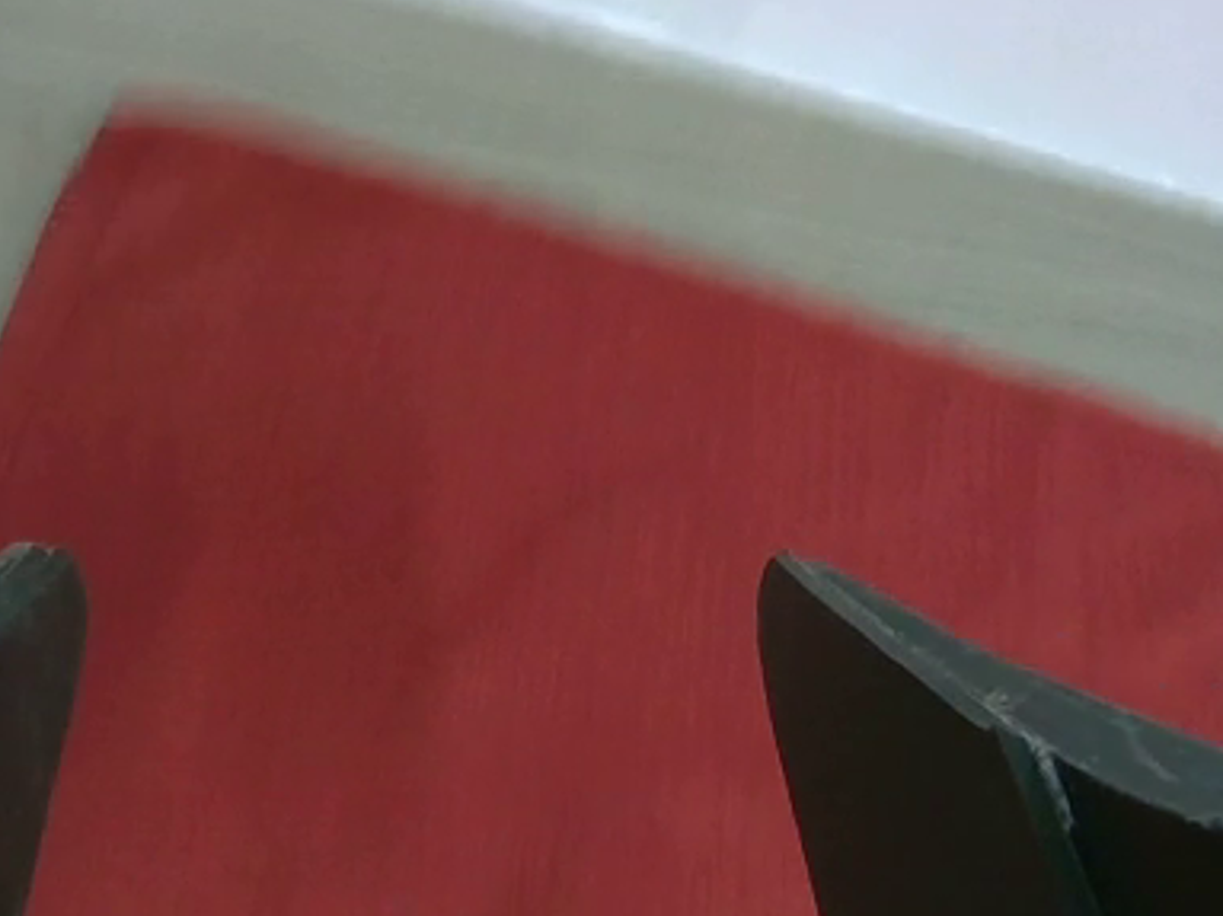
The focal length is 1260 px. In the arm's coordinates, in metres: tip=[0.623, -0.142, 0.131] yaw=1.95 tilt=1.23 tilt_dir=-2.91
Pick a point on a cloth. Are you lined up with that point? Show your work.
Cloth: pixel (426, 904)
Going straight down, the gripper lands at: (223, 695)
Error right in the picture ~ 0.042 m
Error up in the picture ~ -0.037 m
Picture right, in the arm's axes = (cos(yaw), sin(yaw)) = (cos(1.95), sin(1.95)) = (-0.370, 0.929)
Picture up, in the arm's axes = (-sin(yaw), cos(yaw)) = (-0.929, -0.370)
Move = error right * picture right + error up * picture up = 0.042 * (-0.370, 0.929) + (-0.037) * (-0.929, -0.370) = (0.019, 0.053) m
Target = tip + move = (0.623, -0.142) + (0.019, 0.053) = (0.642, -0.089) m
Distance to move = sqrt(0.019**2 + 0.053**2) = 0.056 m
Lined up (within 0.02 m)? 0.056 >= 0.02, so no
